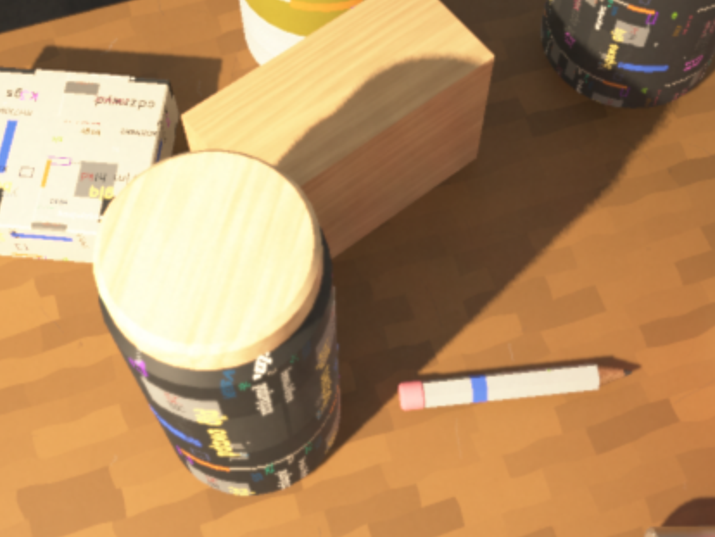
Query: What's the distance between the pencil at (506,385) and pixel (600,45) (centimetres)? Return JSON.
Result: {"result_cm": 14.3}
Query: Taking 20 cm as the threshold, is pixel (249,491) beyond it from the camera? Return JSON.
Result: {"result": true}
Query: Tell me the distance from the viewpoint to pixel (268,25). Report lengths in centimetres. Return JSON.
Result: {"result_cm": 46.6}
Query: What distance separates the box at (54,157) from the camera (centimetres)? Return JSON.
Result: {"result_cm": 45.2}
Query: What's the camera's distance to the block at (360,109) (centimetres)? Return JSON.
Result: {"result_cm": 40.7}
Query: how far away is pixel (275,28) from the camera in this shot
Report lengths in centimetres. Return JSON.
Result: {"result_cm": 46.5}
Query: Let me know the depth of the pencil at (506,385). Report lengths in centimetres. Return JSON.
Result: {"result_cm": 43.2}
